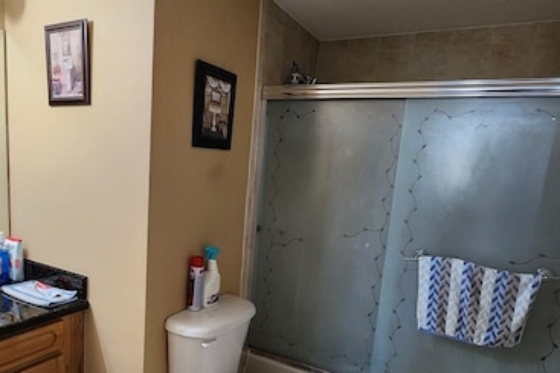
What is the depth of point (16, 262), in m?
1.750
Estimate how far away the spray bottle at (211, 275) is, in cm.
173.2
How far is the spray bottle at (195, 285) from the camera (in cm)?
168.4
